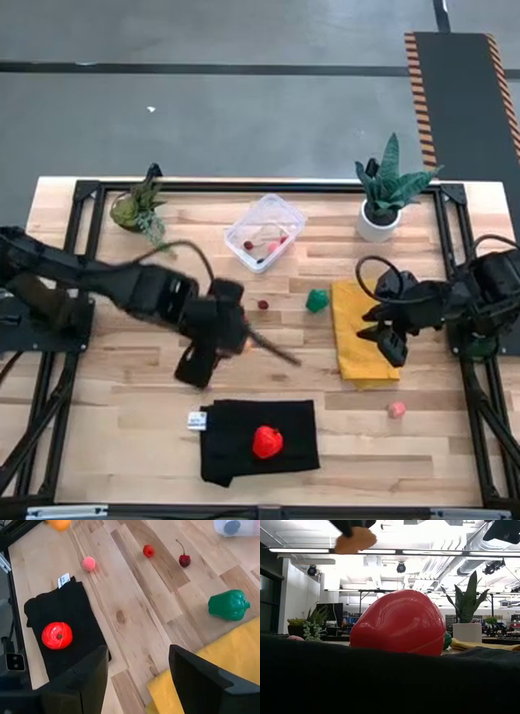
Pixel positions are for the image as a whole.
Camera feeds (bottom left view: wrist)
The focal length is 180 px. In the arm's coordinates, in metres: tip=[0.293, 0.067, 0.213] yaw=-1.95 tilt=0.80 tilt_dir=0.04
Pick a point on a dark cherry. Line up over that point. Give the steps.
Dark cherry: pixel (184, 559)
Where the gripper would land: (183, 676)
Error right in the image ≈ 0.026 m
Error up in the image ≈ 0.212 m
Image right, in the arm's axes = (cos(yaw), sin(yaw)) = (cos(-1.95), sin(-1.95)) = (-0.370, -0.929)
Image up, in the arm's axes = (-sin(yaw), cos(yaw)) = (0.929, -0.370)
Move = error right × image right + error up × image up = 0.026 × (-0.370, -0.929) + 0.212 × (0.929, -0.370) = (0.187, -0.103) m
New position = tip + move = (0.293, 0.067) + (0.187, -0.103) = (0.480, -0.036) m
Length of the move = √(0.187² + (-0.103)²) = 0.213 m
Lined up already (within 0.02 m)? 0.213 ≥ 0.02, so no
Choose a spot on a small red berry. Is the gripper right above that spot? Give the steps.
Small red berry: pixel (149, 551)
Where the gripper would land: (183, 676)
Error right in the image ≈ -0.041 m
Error up in the image ≈ 0.253 m
Image right, in the arm's axes = (cos(yaw), sin(yaw)) = (cos(-1.95), sin(-1.95)) = (-0.370, -0.929)
Image up, in the arm's axes = (-sin(yaw), cos(yaw)) = (0.929, -0.370)
Move = error right × image right + error up × image up = -0.041 × (-0.370, -0.929) + 0.253 × (0.929, -0.370) = (0.250, -0.056) m
New position = tip + move = (0.293, 0.067) + (0.250, -0.056) = (0.543, 0.011) m
Length of the move = √(0.250² + (-0.056)²) = 0.256 m
Lined up (within 0.02 m)? 0.256 ≥ 0.02, so no
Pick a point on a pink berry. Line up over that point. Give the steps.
Pink berry: pixel (87, 563)
Where the gripper would land: (183, 676)
Error right in the image ≈ -0.182 m
Error up in the image ≈ 0.254 m
Image right, in the arm's axes = (cos(yaw), sin(yaw)) = (cos(-1.95), sin(-1.95)) = (-0.370, -0.929)
Image up, in the arm's axes = (-sin(yaw), cos(yaw)) = (0.929, -0.370)
Move = error right × image right + error up × image up = -0.182 × (-0.370, -0.929) + 0.254 × (0.929, -0.370) = (0.303, 0.075) m
New position = tip + move = (0.293, 0.067) + (0.303, 0.075) = (0.596, 0.142) m
Length of the move = √(0.303² + 0.075²) = 0.312 m
Lined up already (within 0.02 m)? 0.312 ≥ 0.02, so no
